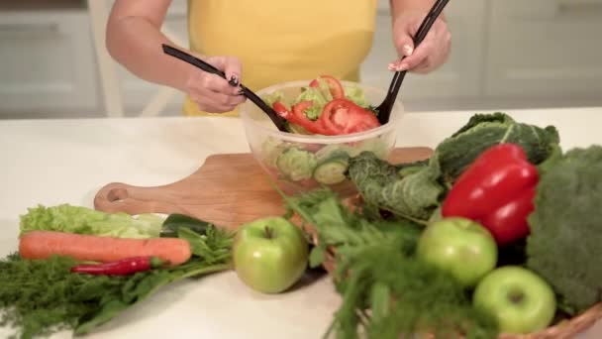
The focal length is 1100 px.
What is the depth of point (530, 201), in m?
1.100
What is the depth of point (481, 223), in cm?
112.0
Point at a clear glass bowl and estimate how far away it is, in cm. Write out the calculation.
Pixel: (313, 150)
Edge pixels: (250, 146), (394, 140)
Size in the image = √((394 − 250)² + (146 − 140)²) = 144 px
Physical size ≈ 17.8 cm
Depth = focal length × physical size / size in the image = 1100 × 17.8 / 144 = 136.0 cm
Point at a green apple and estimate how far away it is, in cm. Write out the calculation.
Pixel: (458, 249)
Edge pixels: (421, 235), (496, 263)
Size in the image = √((496 − 421)² + (263 − 235)²) = 80 px
Physical size ≈ 7.8 cm
Depth = focal length × physical size / size in the image = 1100 × 7.8 / 80 = 107.2 cm
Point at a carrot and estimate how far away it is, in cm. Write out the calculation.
Pixel: (100, 247)
Edge pixels: (19, 243), (191, 253)
Size in the image = √((191 − 19)² + (253 − 243)²) = 172 px
Physical size ≈ 19.4 cm
Depth = focal length × physical size / size in the image = 1100 × 19.4 / 172 = 124.1 cm
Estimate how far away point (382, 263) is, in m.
1.041
